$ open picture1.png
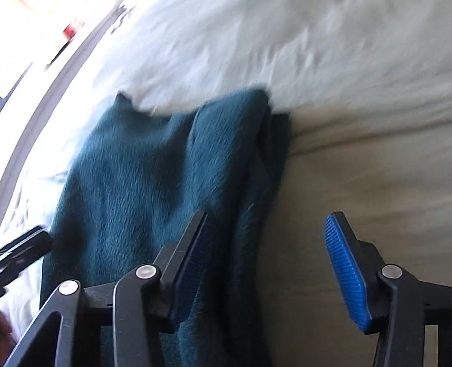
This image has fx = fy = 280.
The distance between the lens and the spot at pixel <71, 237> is 212mm.
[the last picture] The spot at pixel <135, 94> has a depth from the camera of 397mm.
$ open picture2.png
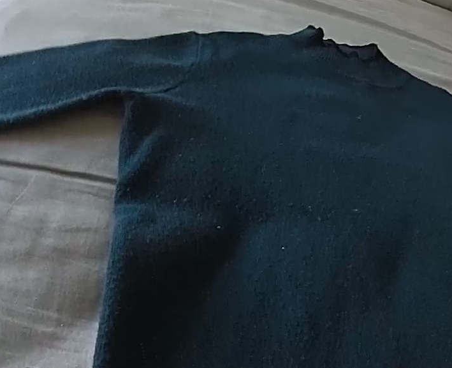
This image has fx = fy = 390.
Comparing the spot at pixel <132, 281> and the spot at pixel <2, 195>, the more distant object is the spot at pixel <2, 195>.
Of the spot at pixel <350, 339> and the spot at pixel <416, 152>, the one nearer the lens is the spot at pixel <350, 339>.
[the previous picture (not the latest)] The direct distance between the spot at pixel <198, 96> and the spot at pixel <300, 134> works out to 153mm.
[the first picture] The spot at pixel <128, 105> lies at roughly 311mm from the camera.
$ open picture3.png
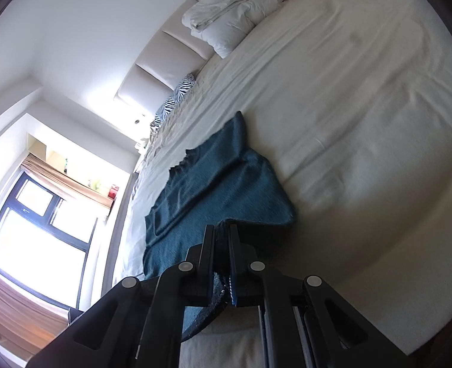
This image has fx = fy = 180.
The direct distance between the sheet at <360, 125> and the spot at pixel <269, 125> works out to 186mm.
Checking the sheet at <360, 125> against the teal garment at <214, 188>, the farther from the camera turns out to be the teal garment.
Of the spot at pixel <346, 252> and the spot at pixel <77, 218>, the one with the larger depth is the spot at pixel <77, 218>.
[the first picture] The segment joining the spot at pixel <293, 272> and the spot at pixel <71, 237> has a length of 183mm.
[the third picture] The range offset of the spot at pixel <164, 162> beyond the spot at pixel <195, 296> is 782mm.
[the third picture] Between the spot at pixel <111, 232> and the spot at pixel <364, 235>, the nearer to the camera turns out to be the spot at pixel <364, 235>.
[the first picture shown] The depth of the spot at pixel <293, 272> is 164mm.
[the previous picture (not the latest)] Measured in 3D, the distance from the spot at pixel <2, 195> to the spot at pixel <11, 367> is 116mm.
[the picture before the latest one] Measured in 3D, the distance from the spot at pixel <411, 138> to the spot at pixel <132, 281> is 276mm.
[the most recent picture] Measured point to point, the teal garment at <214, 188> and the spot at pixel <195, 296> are 334mm apart.
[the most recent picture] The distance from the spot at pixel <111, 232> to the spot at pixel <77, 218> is 1174mm.
